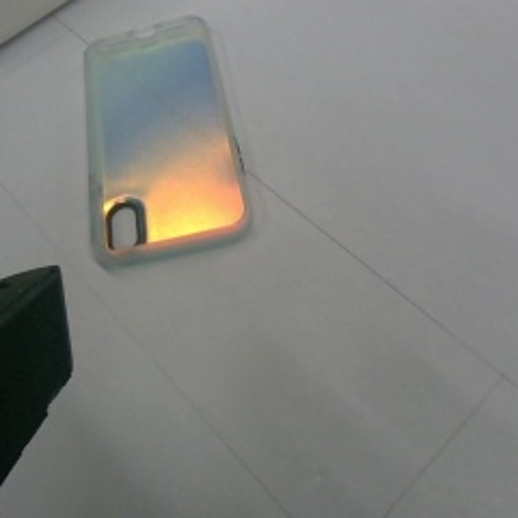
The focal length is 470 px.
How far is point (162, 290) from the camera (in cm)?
20.9
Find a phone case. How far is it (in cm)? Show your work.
Position in the image: (167, 186)
Edge pixels: (89, 158), (229, 123)
Size in the image = sqrt((229 - 89)^2 + (158 - 123)^2) = 144 px
Real size ≈ 7.6 cm
Depth = focal length * real size / size in the image = 470 * 7.6 / 144 = 24.8 cm
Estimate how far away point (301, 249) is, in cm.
21.0
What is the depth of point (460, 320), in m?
0.19
